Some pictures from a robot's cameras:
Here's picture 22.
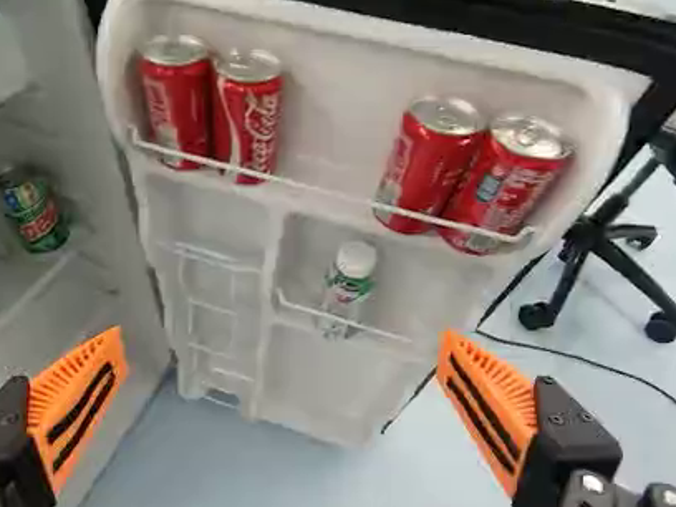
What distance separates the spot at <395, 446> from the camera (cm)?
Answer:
around 83.1 cm
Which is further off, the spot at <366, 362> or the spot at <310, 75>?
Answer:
the spot at <366, 362>
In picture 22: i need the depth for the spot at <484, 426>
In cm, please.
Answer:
around 15.0 cm
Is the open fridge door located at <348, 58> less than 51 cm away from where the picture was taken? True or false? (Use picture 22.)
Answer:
true
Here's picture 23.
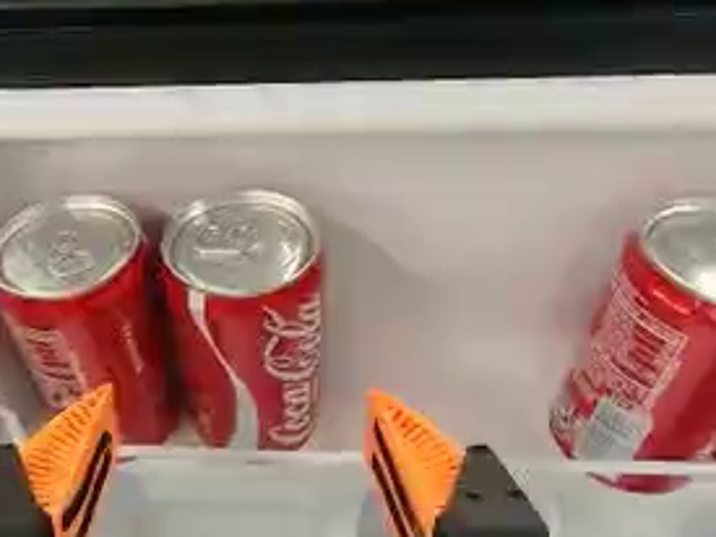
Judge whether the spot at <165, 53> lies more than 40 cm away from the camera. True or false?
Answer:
false
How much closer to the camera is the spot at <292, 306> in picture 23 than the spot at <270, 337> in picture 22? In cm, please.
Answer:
35.3 cm
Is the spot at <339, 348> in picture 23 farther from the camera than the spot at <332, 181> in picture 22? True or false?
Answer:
false
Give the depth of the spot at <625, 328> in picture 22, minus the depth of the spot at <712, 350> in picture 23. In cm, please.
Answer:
100.4 cm
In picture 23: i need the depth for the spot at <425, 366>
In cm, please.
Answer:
around 29.1 cm
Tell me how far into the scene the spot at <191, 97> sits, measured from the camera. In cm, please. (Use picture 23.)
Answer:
around 20.1 cm
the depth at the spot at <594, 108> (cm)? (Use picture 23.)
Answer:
around 21.1 cm
